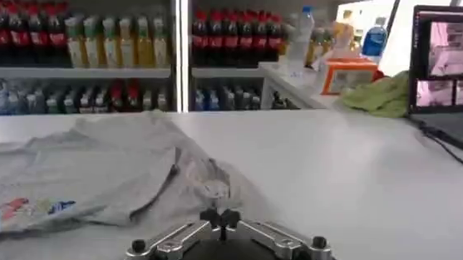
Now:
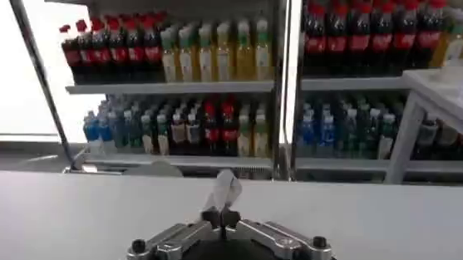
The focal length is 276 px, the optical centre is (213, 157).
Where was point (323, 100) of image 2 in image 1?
[211, 88]
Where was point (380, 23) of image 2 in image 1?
[243, 29]
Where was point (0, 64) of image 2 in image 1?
out of view
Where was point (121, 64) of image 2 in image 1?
[23, 47]
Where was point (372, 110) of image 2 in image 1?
[245, 94]
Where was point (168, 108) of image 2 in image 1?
[74, 93]
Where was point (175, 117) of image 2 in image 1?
[83, 101]
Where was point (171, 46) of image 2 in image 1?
[76, 34]
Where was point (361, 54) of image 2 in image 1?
[233, 50]
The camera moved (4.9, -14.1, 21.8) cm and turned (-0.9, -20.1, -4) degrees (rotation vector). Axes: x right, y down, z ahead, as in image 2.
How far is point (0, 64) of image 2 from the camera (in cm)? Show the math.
Match in image 1: out of view, so can't triangulate
Depth by eye ≈ 198.0 cm
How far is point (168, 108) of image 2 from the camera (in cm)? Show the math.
Match in image 1: (74, 93)
Lens distortion: small
With the camera's turn undone = (74, 93) rotated by (0.9, 20.1, 4) degrees = (185, 89)
Parallax in y = 89 − 108 = -19 px
Pixels from centre = 89 − 157 = -68 px
Depth = (focal length × move down − pixels from centre × move ahead) / parallax = (276 × (-14.1) − (-68) × 21.8) / (-19) = (-3891.6 − (-1482.4)) / (-19) = -2409.2 / (-19) = 126.8 cm
